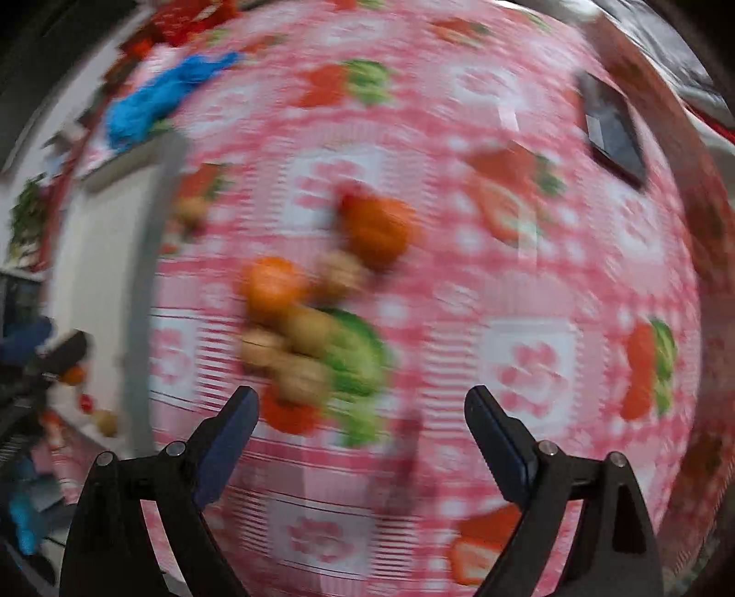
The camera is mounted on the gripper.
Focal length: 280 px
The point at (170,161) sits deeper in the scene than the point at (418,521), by 3 centimeters.
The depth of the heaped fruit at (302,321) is 14 centimeters.
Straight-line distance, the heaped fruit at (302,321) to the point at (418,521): 15 centimeters.
